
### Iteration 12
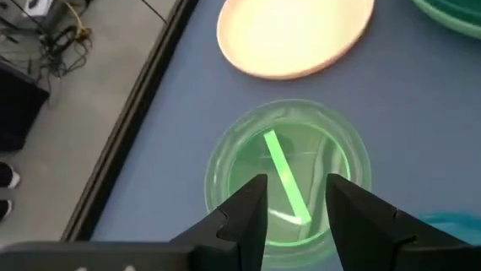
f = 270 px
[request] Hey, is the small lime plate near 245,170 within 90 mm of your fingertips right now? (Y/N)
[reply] N.

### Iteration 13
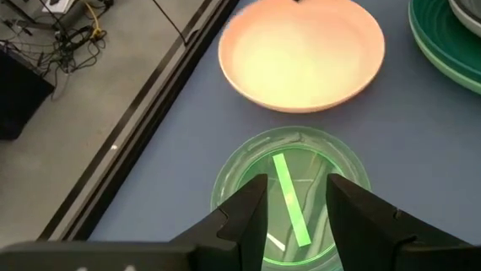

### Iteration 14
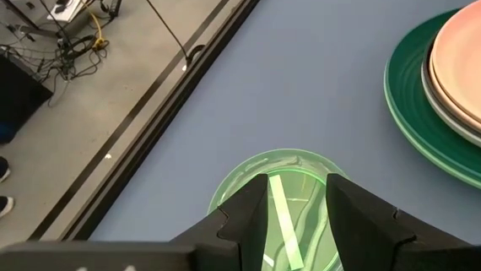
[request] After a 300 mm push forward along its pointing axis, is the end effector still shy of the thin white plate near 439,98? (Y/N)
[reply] N.

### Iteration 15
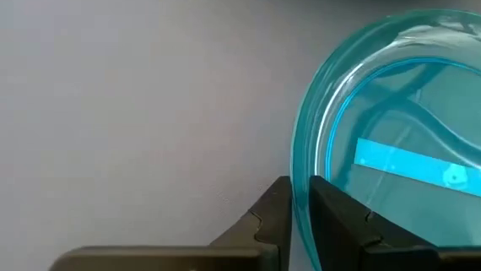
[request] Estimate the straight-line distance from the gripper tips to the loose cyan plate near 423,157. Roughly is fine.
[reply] 65 mm.
